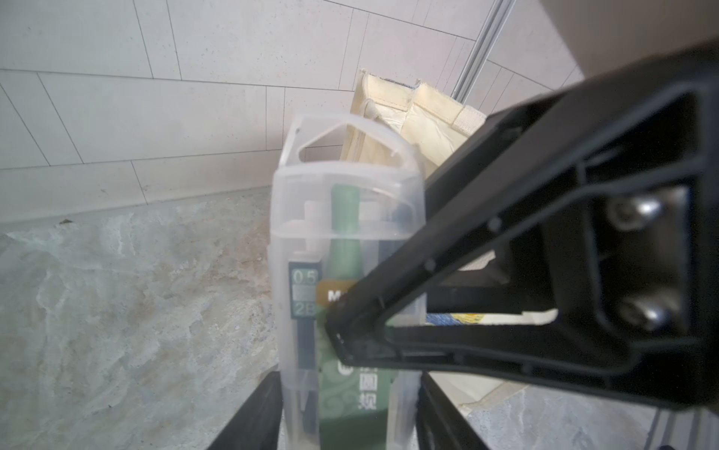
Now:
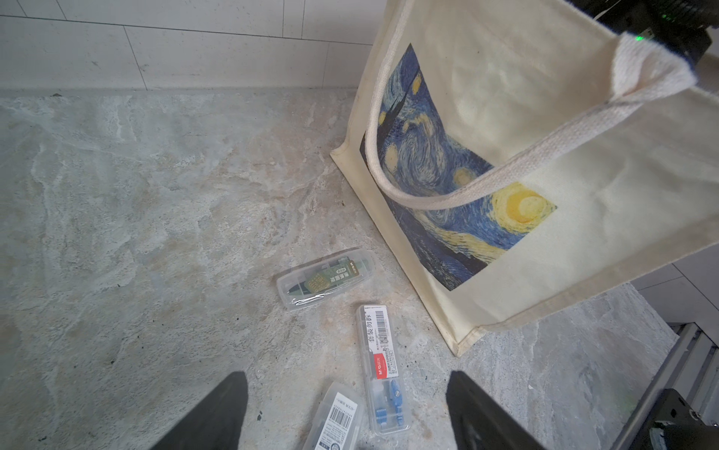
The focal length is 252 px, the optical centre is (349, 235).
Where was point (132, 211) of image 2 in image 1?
[127, 325]
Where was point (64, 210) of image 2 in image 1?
[63, 333]
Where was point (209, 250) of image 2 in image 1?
[199, 356]
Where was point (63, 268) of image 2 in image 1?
[57, 394]
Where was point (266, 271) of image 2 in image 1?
[254, 370]
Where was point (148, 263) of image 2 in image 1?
[140, 378]
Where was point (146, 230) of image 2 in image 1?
[139, 343]
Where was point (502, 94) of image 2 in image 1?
moved
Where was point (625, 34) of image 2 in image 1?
moved
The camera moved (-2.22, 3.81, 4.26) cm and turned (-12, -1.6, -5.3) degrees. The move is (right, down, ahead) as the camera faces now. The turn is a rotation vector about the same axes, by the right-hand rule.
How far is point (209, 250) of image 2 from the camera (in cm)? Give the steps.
In image 1: (199, 356)
Lens distortion: small, but non-square pixels can throw off triangulation
Estimated depth ~ 30.2 cm
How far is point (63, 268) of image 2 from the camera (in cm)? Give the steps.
In image 1: (57, 394)
Lens distortion: small, but non-square pixels can throw off triangulation
Estimated depth ~ 25.2 cm
